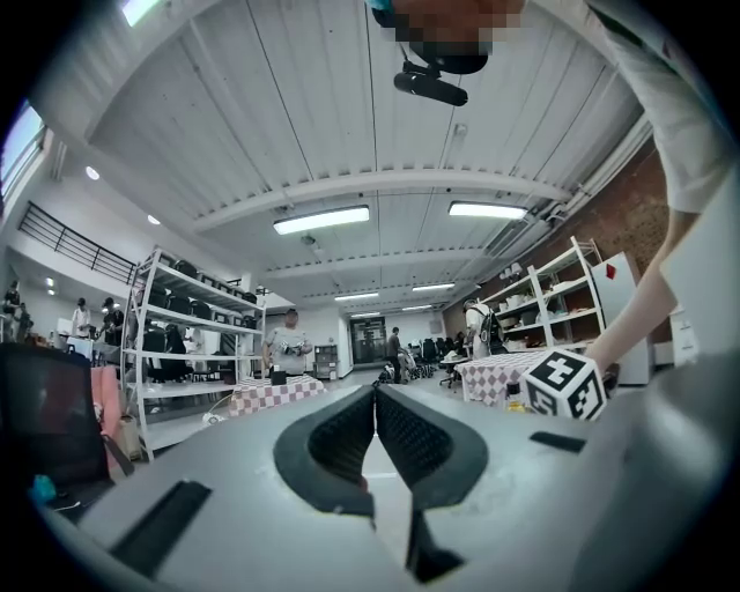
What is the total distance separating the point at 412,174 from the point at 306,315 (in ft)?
16.86

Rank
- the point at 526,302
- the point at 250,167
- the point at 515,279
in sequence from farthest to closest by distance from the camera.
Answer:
the point at 515,279
the point at 526,302
the point at 250,167

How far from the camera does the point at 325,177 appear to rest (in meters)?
1.71

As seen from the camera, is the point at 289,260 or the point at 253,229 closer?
the point at 253,229

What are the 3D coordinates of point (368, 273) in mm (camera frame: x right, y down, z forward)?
(-116, -597, 4301)

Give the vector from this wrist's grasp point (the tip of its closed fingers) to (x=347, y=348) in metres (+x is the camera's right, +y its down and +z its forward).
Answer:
(-0.871, 1.690, 5.615)

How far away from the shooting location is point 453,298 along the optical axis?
552.3 centimetres

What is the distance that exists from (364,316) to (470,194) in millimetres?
4603

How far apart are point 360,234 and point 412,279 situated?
2.55 meters

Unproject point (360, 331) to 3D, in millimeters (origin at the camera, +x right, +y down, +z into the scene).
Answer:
(-428, 1143, 5757)

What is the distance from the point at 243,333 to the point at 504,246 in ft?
17.20

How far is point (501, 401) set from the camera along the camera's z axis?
39.57 inches

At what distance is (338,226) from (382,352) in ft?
14.06

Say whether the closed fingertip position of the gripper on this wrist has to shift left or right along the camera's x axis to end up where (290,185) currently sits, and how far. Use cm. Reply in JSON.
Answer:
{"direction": "left", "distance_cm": 97.2}

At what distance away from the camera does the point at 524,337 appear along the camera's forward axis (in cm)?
309.6

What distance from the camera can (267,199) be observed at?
5.579ft

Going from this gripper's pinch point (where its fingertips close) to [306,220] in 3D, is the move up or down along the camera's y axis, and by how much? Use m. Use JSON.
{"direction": "up", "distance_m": 0.957}

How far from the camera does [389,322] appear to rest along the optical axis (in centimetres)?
578.7

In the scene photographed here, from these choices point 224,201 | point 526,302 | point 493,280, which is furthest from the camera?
point 493,280

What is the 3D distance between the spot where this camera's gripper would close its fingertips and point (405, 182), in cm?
207.1

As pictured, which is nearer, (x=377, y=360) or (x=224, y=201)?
(x=224, y=201)

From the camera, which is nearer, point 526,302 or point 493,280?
point 526,302

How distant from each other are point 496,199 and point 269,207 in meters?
3.13

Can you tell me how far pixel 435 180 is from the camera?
1661mm

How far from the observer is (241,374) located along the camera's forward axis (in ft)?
8.07

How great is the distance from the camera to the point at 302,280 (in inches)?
168.20

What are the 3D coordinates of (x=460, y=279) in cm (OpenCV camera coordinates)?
(268.0, -55.4, 496.7)
